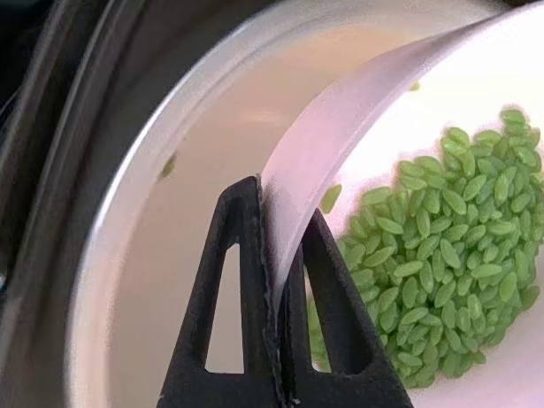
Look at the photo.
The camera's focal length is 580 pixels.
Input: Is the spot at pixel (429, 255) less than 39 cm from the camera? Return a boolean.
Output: true
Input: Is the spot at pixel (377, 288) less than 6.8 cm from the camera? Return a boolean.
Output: false
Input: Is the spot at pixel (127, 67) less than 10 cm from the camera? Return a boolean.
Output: false
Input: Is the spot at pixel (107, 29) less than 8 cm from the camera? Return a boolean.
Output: false
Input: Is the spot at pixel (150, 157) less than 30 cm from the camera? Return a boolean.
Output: true
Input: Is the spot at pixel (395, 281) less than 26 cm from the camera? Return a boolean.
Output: true
